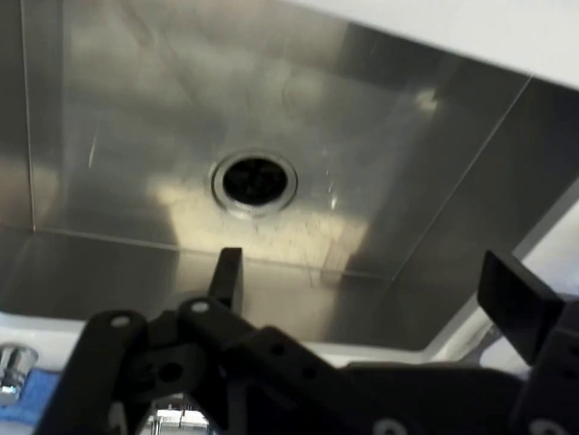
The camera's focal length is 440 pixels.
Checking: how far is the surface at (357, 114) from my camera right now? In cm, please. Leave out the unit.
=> 55.8
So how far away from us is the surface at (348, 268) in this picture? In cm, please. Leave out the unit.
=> 74.0
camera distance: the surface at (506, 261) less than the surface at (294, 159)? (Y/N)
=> Y.
